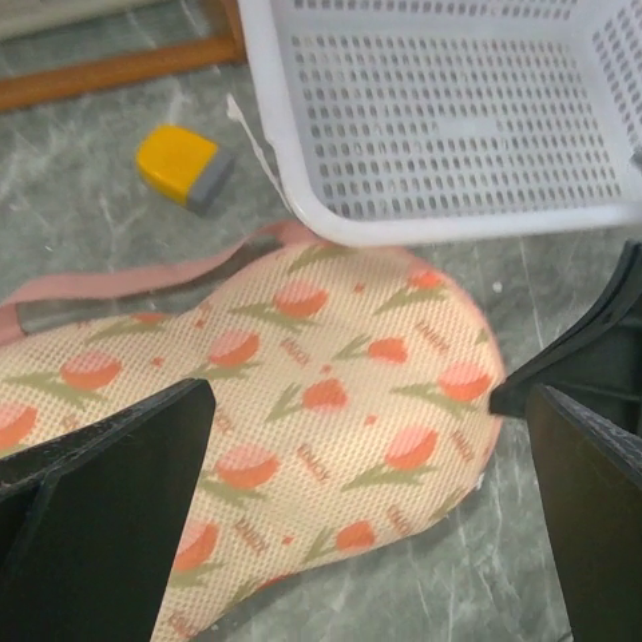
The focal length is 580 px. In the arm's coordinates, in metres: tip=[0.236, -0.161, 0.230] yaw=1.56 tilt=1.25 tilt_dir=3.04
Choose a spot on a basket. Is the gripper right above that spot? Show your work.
Basket: pixel (462, 113)
Spot straight below the gripper: (292, 461)
Gap right in the image ≈ 0.120 m
Gap up in the image ≈ 0.283 m
Image right, in the arm's axes = (cos(yaw), sin(yaw)) = (cos(1.56), sin(1.56)) = (0.011, 1.000)
Image up, in the arm's axes = (-sin(yaw), cos(yaw)) = (-1.000, 0.011)
Move = gap right × image right + gap up × image up = 0.120 × (0.011, 1.000) + 0.283 × (-1.000, 0.011) = (-0.282, 0.123) m
Goal = tip + move = (0.236, -0.161) + (-0.282, 0.123) = (-0.046, -0.038) m
Distance to move = √((-0.282)² + 0.123²) = 0.308 m
Lined up (within 0.02 m)? 0.308 ≥ 0.02, so no
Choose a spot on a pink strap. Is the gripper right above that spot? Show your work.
Pink strap: pixel (75, 286)
Spot straight below the gripper: (292, 461)
Gap right in the image ≈ -0.131 m
Gap up in the image ≈ 0.104 m
Image right, in the arm's axes = (cos(yaw), sin(yaw)) = (cos(1.56), sin(1.56)) = (0.011, 1.000)
Image up, in the arm's axes = (-sin(yaw), cos(yaw)) = (-1.000, 0.011)
Move = gap right × image right + gap up × image up = -0.131 × (0.011, 1.000) + 0.104 × (-1.000, 0.011) = (-0.105, -0.130) m
Goal = tip + move = (0.236, -0.161) + (-0.105, -0.130) = (0.131, -0.291) m
Distance to move = √((-0.105)² + (-0.130)²) = 0.167 m
Lined up (within 0.02 m)? 0.167 ≥ 0.02, so no
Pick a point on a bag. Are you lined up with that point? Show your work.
Bag: pixel (340, 344)
Spot straight below the gripper: (292, 461)
Gap right in the image ≈ 0.022 m
Gap up in the image ≈ 0.065 m
Image right, in the arm's axes = (cos(yaw), sin(yaw)) = (cos(1.56), sin(1.56)) = (0.011, 1.000)
Image up, in the arm's axes = (-sin(yaw), cos(yaw)) = (-1.000, 0.011)
Move = gap right × image right + gap up × image up = 0.022 × (0.011, 1.000) + 0.065 × (-1.000, 0.011) = (-0.065, 0.023) m
Goal = tip + move = (0.236, -0.161) + (-0.065, 0.023) = (0.171, -0.138) m
Distance to move = √((-0.065)² + 0.023²) = 0.069 m
Lined up (within 0.02 m)? 0.069 ≥ 0.02, so no
